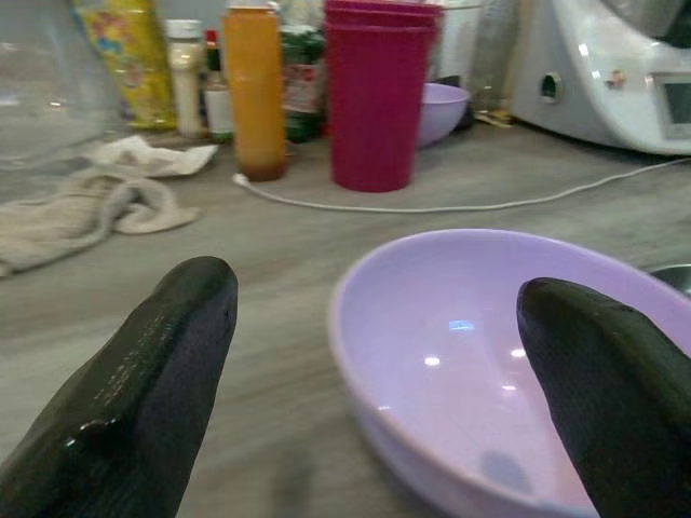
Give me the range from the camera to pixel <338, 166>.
About 42.8 cm.
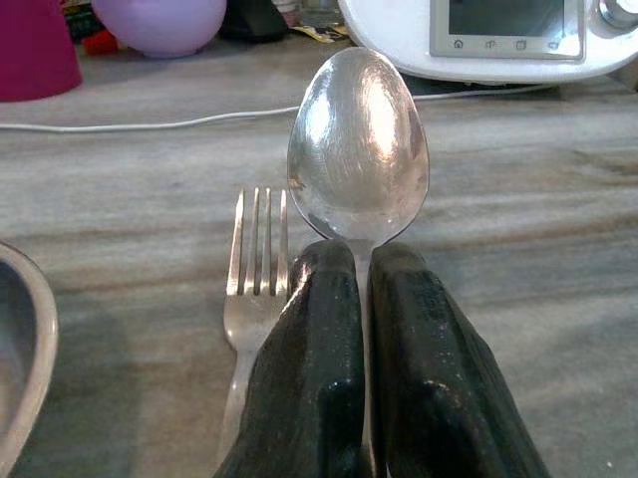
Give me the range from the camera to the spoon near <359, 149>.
About 12.3 cm.
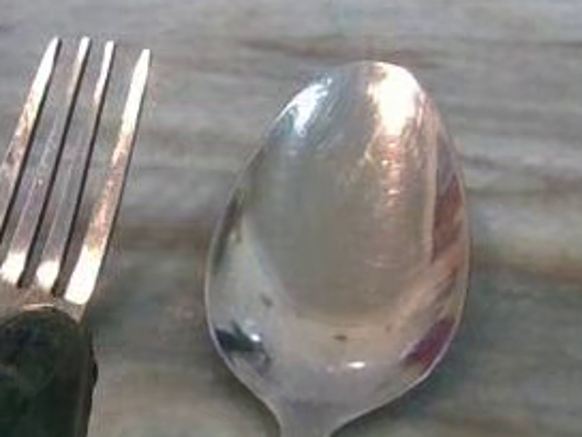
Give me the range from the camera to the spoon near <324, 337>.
About 12.5 cm.
